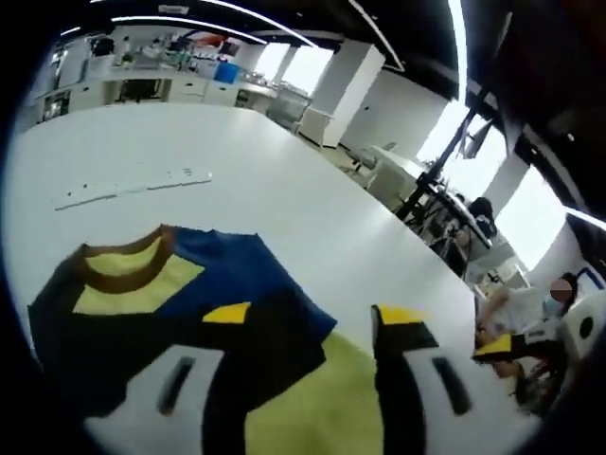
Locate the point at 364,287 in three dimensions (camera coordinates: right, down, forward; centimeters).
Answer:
(7.7, 9.4, 27.2)

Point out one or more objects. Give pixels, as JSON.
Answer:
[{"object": "brown collar", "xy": [123, 270]}]

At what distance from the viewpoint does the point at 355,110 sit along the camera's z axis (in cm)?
393.3

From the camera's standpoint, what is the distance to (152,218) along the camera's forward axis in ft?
0.63

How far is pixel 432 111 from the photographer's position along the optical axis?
11.223 feet

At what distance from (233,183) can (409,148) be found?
4.66 m

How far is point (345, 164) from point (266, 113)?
188.9 centimetres

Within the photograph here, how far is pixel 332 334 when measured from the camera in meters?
0.18

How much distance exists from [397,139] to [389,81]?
157.8cm

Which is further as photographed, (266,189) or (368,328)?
(266,189)

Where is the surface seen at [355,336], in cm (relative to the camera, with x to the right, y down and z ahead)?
(5.1, 13.1, 20.2)

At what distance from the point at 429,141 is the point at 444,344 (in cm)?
466.8

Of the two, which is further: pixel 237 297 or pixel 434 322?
pixel 434 322

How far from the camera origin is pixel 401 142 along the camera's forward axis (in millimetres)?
4040

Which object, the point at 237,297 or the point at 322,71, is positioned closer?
the point at 237,297

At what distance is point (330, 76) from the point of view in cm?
344.2

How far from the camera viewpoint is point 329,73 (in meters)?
3.44

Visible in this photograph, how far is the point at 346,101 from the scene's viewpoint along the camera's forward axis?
3.57 meters
